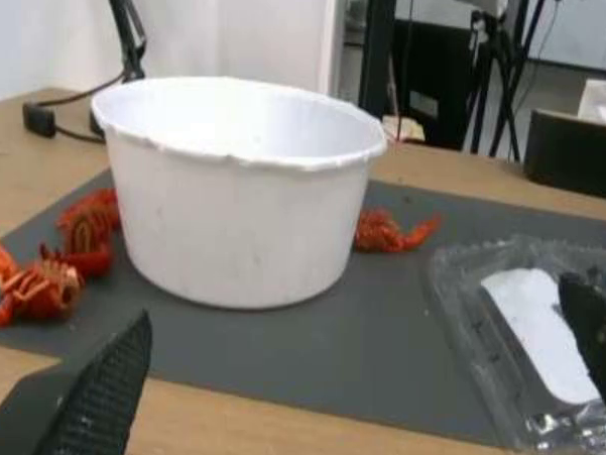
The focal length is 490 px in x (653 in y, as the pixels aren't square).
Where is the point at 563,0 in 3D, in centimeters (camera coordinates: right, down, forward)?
(126.3, -82.3, 242.5)

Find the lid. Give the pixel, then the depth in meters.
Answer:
[542,330], 0.316 meters

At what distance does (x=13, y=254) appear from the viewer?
0.383 m

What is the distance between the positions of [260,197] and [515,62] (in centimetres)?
196.8

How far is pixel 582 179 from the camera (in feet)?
2.332

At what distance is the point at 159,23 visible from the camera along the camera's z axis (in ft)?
2.737

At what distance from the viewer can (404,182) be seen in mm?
655

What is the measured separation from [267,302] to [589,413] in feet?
0.673

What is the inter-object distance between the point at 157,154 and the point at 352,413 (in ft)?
0.545

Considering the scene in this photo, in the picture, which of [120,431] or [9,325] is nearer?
[120,431]

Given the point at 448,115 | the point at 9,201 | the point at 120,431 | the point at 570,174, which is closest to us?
the point at 120,431

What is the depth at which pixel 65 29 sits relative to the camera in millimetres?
852

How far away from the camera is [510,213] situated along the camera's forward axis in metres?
0.601

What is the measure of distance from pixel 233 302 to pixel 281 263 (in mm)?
40

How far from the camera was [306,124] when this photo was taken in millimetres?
490

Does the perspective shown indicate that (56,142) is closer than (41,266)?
No

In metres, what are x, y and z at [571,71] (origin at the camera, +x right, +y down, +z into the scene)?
(1.369, -0.595, 2.535)

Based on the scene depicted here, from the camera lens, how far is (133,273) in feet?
1.228
